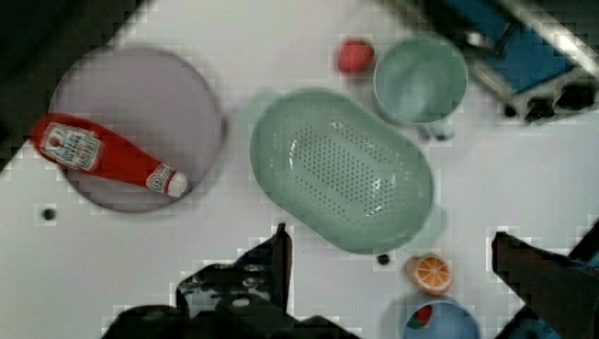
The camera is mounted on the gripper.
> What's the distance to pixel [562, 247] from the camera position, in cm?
63.6 centimetres, roughly.
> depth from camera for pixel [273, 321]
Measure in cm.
9.5 centimetres, roughly.
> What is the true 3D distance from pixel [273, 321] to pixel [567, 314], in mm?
They're about 88 millimetres apart.
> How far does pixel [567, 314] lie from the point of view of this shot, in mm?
The depth is 126 millimetres.
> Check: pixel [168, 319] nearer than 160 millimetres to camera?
Yes.
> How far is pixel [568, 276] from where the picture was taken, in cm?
About 12.6 centimetres from the camera.
